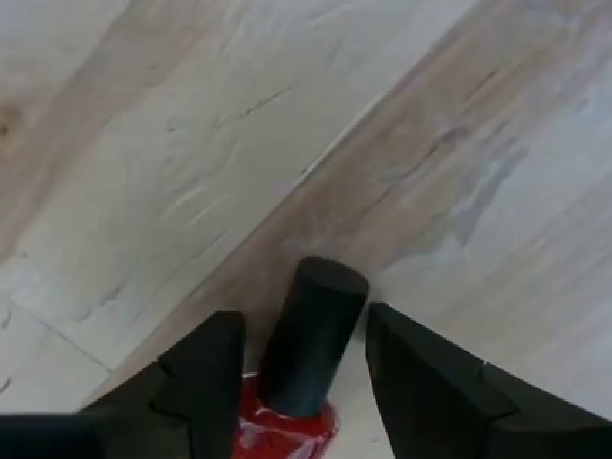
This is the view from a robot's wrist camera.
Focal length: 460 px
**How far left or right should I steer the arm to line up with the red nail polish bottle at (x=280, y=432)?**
left 0.005 m

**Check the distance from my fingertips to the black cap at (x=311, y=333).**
approximately 0.011 m

